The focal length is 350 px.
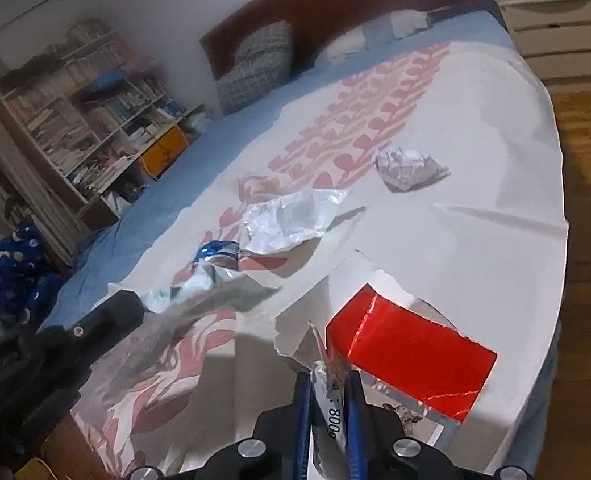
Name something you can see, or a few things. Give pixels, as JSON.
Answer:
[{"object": "torn red-and-silver packet", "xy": [411, 356]}]

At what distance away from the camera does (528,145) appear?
0.314 metres

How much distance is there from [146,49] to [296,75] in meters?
1.468

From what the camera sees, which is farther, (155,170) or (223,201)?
(155,170)

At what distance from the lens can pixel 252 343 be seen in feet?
0.788

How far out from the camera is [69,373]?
0.147m

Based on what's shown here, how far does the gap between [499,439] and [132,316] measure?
19.4 centimetres

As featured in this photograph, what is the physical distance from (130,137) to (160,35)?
85.2cm

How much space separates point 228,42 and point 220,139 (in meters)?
1.062

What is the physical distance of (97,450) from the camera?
0.942ft

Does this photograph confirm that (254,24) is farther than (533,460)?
Yes

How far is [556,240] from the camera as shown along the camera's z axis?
0.686 ft

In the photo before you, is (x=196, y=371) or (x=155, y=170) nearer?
(x=196, y=371)

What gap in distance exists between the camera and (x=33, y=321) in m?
1.377

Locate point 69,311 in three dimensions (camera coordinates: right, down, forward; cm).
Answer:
(-74.6, 19.8, 95.1)

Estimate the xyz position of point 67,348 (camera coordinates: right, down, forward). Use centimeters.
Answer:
(-10.7, 4.5, 13.1)

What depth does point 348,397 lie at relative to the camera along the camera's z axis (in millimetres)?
100

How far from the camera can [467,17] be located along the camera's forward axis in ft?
3.793
